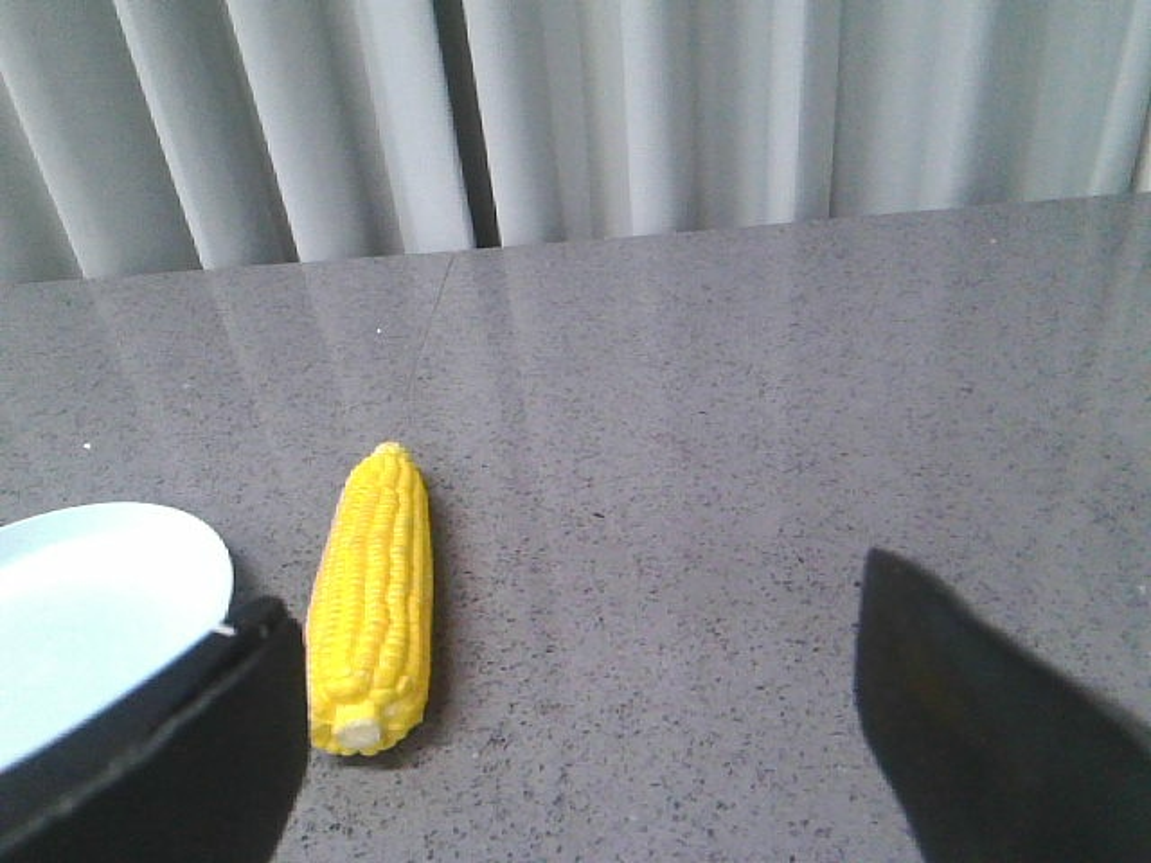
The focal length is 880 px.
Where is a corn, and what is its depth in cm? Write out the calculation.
Location: (369, 612)
Endpoints: (311, 596), (431, 601)
Size in pixels = √((431 − 311)² + (601 − 596)²) = 120 px
Real size ≈ 4.8 cm
Depth = focal length × real size ÷ size in pixels = 880 × 4.8 ÷ 120 = 35.2 cm
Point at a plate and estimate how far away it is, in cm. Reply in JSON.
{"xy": [114, 588], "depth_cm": 43.0}
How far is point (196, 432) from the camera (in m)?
0.549
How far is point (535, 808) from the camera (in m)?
0.315
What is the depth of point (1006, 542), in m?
0.402
